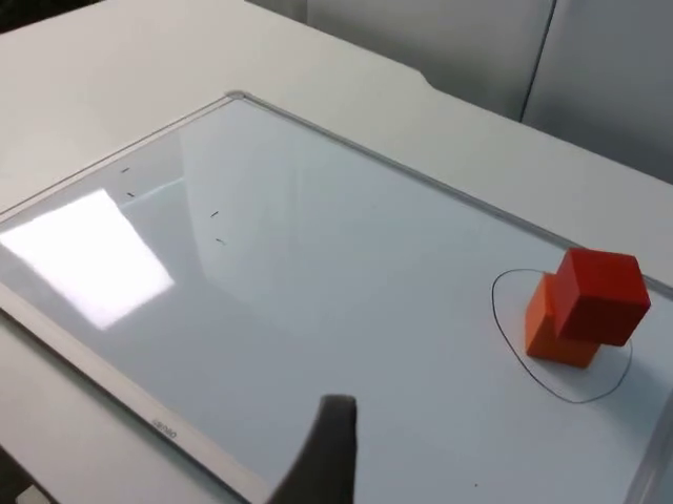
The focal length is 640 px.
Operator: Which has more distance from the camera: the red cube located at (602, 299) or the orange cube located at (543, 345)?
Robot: The orange cube
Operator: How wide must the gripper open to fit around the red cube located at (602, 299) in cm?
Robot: Approximately 6.6 cm
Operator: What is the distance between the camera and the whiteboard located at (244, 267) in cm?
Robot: Approximately 57.7 cm
